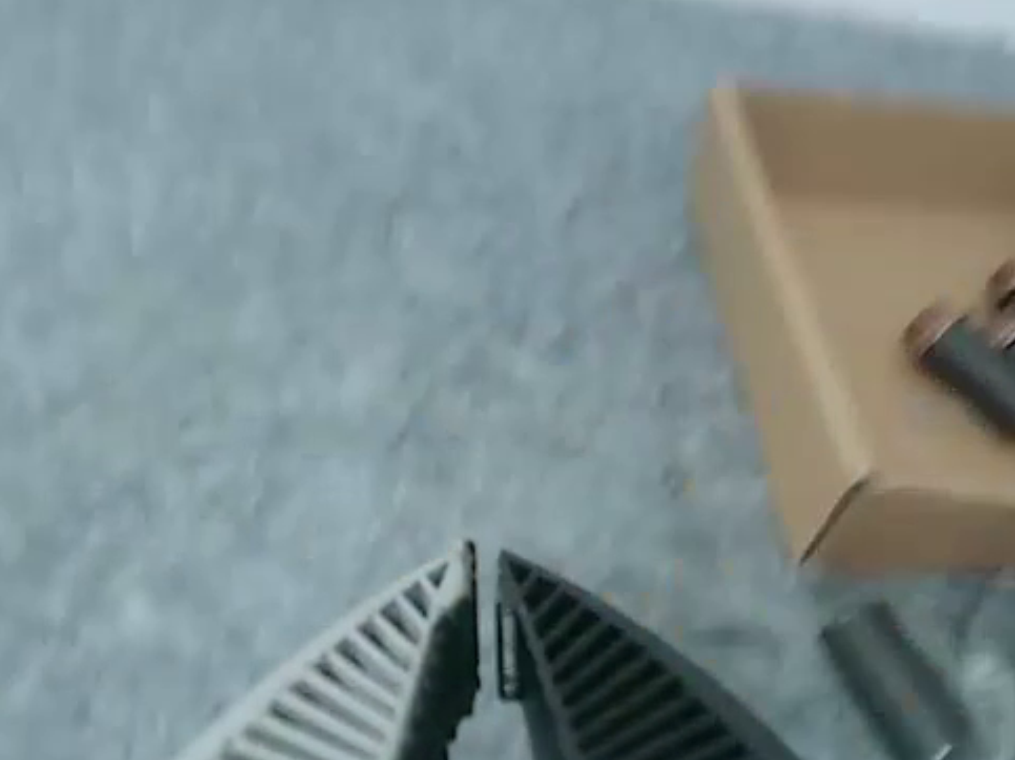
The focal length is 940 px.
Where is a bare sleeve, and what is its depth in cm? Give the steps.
Pixel: (896, 687)
Endpoints: (862, 714), (936, 665)
Size in pixels = sqrt((936 - 862)^2 + (714 - 665)^2) = 89 px
Actual size: about 1.9 cm
Distance = focal length * actual size / size in pixels = 940 * 1.9 / 89 = 20.1 cm
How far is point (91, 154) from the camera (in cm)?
25.9
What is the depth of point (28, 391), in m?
0.21
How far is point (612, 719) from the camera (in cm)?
9.4
